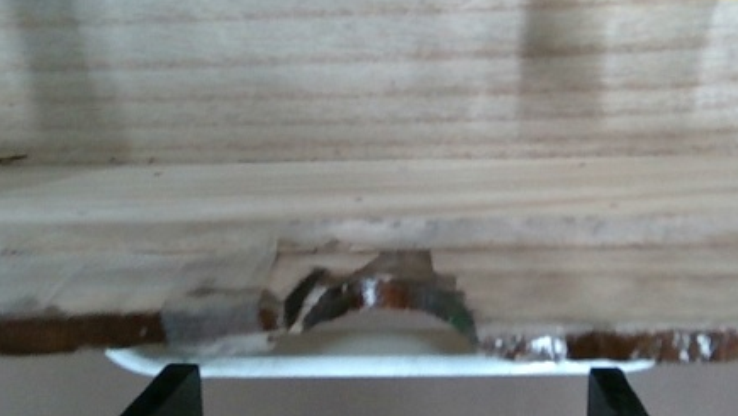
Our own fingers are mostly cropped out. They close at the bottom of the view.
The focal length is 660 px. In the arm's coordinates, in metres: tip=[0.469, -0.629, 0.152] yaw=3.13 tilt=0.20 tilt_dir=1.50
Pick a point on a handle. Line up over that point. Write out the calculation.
Handle: pixel (380, 364)
Where the gripper would land: (398, 367)
Error right in the picture ≈ -0.004 m
Error up in the picture ≈ 0.001 m
Picture right, in the arm's axes = (cos(yaw), sin(yaw)) = (cos(3.13), sin(3.13)) = (-1.000, 0.012)
Picture up, in the arm's axes = (-sin(yaw), cos(yaw)) = (-0.012, -1.000)
Move = error right × picture right + error up × picture up = -0.004 × (-1.000, 0.012) + 0.001 × (-0.012, -1.000) = (0.004, -0.001) m
Target = tip + move = (0.469, -0.629) + (0.004, -0.001) = (0.473, -0.630) m
Length of the move = √(0.004² + (-0.001)²) = 0.004 m
Lined up before moving (within 0.02 m)? 0.004 < 0.02, so yes
